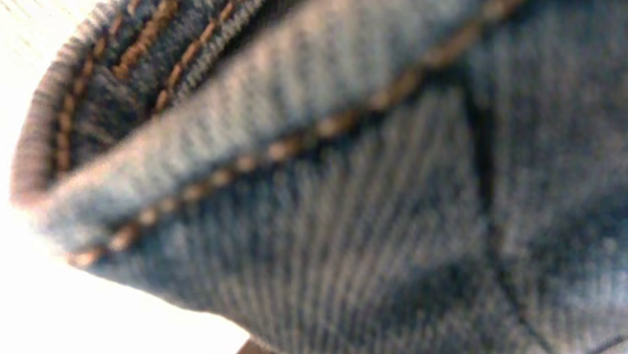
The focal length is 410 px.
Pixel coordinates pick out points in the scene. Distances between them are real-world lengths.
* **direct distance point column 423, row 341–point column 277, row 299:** 23mm.
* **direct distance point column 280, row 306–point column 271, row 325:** 4mm.
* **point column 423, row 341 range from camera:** 62mm.
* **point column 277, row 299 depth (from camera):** 60mm.
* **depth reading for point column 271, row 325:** 61mm.
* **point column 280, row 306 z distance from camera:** 60mm.
